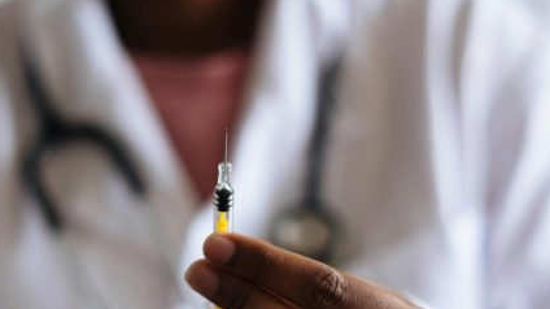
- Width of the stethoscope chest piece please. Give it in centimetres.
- Approx. 4.3 cm
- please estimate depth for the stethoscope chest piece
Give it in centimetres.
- Approx. 72.5 cm
